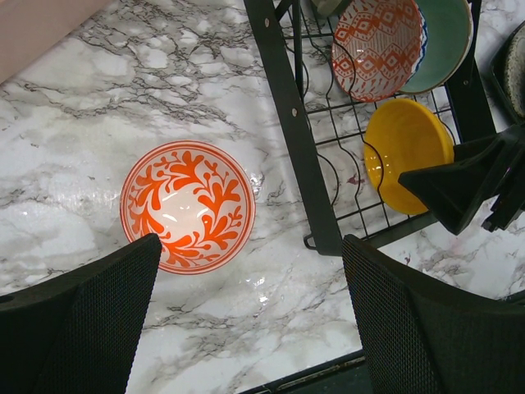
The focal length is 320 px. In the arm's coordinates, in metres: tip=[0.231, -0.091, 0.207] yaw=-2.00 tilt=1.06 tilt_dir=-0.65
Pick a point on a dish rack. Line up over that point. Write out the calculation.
Dish rack: pixel (323, 123)
Going straight down, the gripper lands at: (194, 244)
Gap right in the image ≈ 0.159 m
Gap up in the image ≈ 0.150 m
Image right, in the arm's axes = (cos(yaw), sin(yaw)) = (cos(-2.00), sin(-2.00)) = (-0.416, -0.909)
Image up, in the arm's axes = (-sin(yaw), cos(yaw)) = (0.909, -0.416)
Move = gap right · image right + gap up · image up = 0.159 · (-0.416, -0.909) + 0.150 · (0.909, -0.416) = (0.070, -0.207) m
Goal = tip + move = (0.231, -0.091) + (0.070, -0.207) = (0.301, -0.298) m
Distance to move = √(0.070² + (-0.207)²) = 0.219 m
Lined up to begin with (within 0.02 m)? 0.219 ≥ 0.02, so no
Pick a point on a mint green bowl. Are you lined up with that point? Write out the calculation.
Mint green bowl: pixel (449, 16)
Going straight down, the gripper lands at: (194, 244)
Gap right in the image ≈ 0.257 m
Gap up in the image ≈ 0.246 m
Image right, in the arm's axes = (cos(yaw), sin(yaw)) = (cos(-2.00), sin(-2.00)) = (-0.416, -0.909)
Image up, in the arm's axes = (-sin(yaw), cos(yaw)) = (0.909, -0.416)
Move = gap right · image right + gap up · image up = 0.257 · (-0.416, -0.909) + 0.246 · (0.909, -0.416) = (0.117, -0.336) m
Goal = tip + move = (0.231, -0.091) + (0.117, -0.336) = (0.348, -0.427) m
Distance to move = √(0.117² + (-0.336)²) = 0.356 m
Lined up (within 0.02 m)? 0.356 ≥ 0.02, so no
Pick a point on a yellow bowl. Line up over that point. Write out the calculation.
Yellow bowl: pixel (411, 139)
Going straight down, the gripper lands at: (194, 244)
Gap right in the image ≈ 0.234 m
Gap up in the image ≈ 0.117 m
Image right, in the arm's axes = (cos(yaw), sin(yaw)) = (cos(-2.00), sin(-2.00)) = (-0.416, -0.909)
Image up, in the arm's axes = (-sin(yaw), cos(yaw)) = (0.909, -0.416)
Move = gap right · image right + gap up · image up = 0.234 · (-0.416, -0.909) + 0.117 · (0.909, -0.416) = (0.009, -0.261) m
Goal = tip + move = (0.231, -0.091) + (0.009, -0.261) = (0.240, -0.352) m
Distance to move = √(0.009² + (-0.261)²) = 0.261 m
Lined up to begin with (within 0.02 m)? 0.261 ≥ 0.02, so no
